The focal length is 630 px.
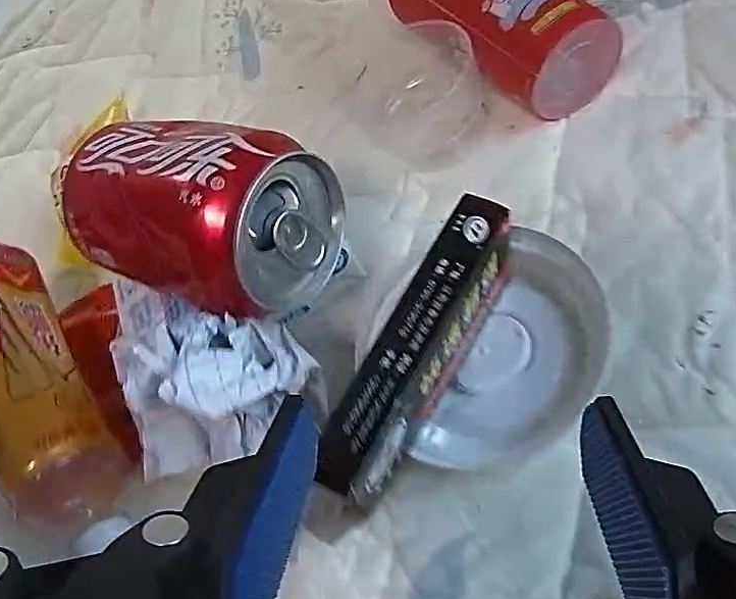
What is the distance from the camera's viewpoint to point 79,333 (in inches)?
12.59

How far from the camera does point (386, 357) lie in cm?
18.6

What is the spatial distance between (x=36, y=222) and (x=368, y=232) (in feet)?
0.914

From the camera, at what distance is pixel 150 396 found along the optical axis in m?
0.205

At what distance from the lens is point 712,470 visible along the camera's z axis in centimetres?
18.0

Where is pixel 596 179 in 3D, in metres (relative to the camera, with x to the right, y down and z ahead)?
(0.098, -0.051, 0.253)

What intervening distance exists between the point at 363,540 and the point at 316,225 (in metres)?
0.117

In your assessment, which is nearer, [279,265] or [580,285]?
[279,265]

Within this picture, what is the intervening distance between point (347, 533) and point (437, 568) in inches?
1.53

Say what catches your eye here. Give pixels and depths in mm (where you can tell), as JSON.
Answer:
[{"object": "black box", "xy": [424, 355], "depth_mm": 183}, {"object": "clear plastic lid", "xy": [516, 365]}, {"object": "red cola can", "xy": [200, 212], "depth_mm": 188}, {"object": "red cup", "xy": [506, 18], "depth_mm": 244}]

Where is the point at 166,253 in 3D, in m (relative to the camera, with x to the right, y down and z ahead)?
(-0.068, -0.014, 0.203)

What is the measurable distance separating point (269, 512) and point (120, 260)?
6.57 inches

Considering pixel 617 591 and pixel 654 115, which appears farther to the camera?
pixel 654 115

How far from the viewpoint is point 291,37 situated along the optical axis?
0.377 m

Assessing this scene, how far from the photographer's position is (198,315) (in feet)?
0.687

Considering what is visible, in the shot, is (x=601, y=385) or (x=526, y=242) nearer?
(x=601, y=385)

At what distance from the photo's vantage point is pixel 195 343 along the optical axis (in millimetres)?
193

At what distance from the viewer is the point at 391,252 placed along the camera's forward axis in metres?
0.282
